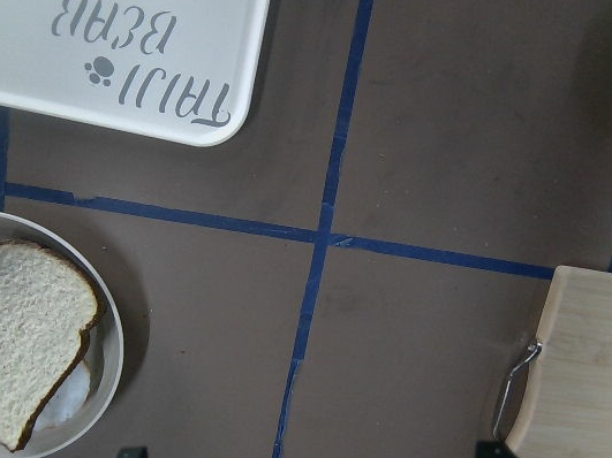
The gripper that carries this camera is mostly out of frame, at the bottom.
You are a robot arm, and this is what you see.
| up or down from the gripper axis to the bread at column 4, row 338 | Down |
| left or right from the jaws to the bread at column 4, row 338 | Left |
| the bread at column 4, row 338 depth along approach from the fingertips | 23.2cm |
